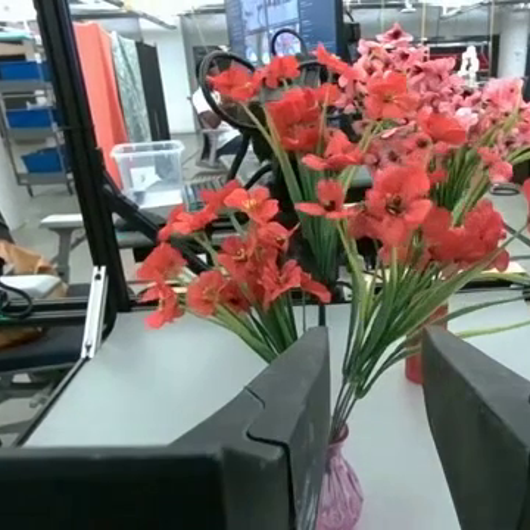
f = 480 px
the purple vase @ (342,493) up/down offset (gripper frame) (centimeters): down: 27
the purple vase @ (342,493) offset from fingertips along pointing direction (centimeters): 22
